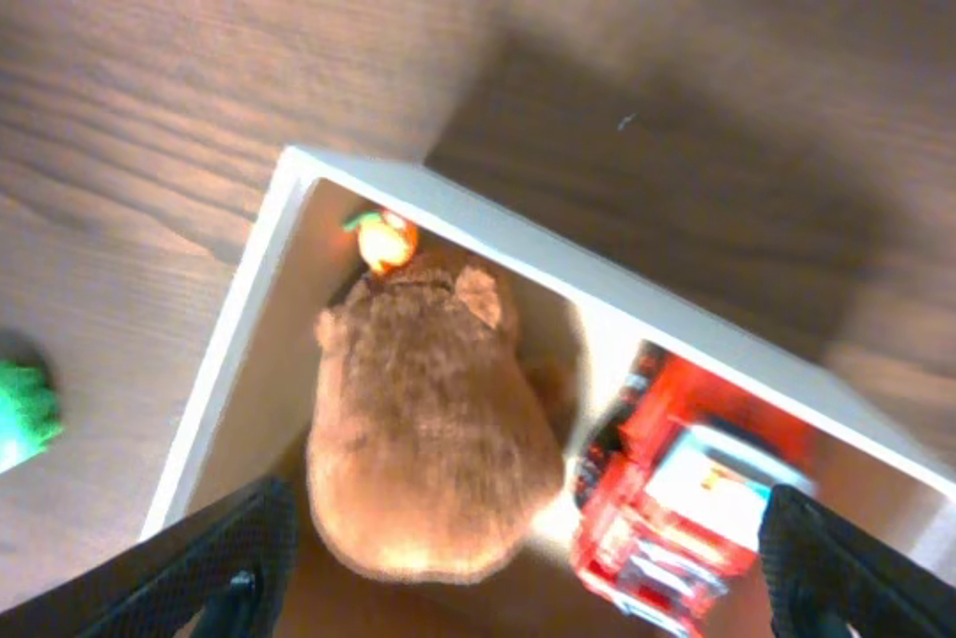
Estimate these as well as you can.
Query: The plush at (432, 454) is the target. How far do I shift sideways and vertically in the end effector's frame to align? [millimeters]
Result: 28 millimeters to the left, 44 millimeters down
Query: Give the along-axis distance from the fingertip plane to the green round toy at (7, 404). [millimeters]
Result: 151 millimeters
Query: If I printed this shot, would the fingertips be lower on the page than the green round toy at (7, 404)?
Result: yes
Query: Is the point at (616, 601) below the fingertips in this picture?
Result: yes
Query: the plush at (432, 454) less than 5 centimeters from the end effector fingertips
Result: no
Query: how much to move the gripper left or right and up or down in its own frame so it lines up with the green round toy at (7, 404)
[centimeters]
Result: 24.0 centimeters to the left, 7.6 centimeters down
